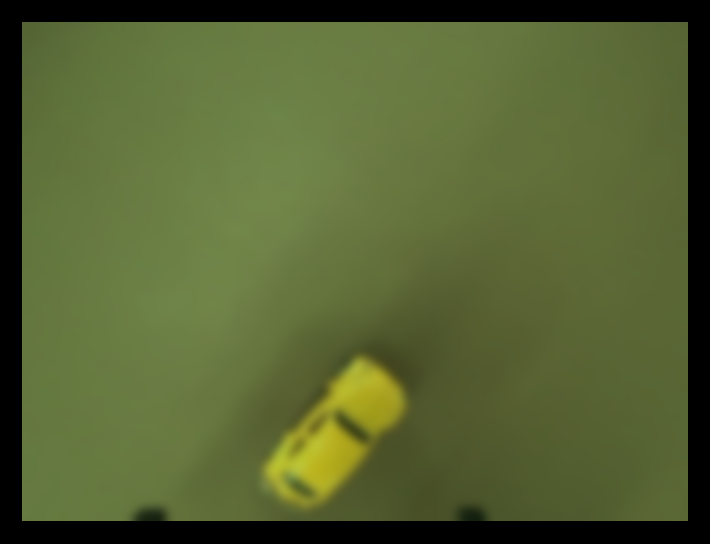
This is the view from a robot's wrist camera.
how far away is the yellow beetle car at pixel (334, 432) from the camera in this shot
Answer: 296 mm.
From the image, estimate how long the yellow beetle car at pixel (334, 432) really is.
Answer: 111 mm.
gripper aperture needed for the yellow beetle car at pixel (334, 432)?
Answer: 46 mm.
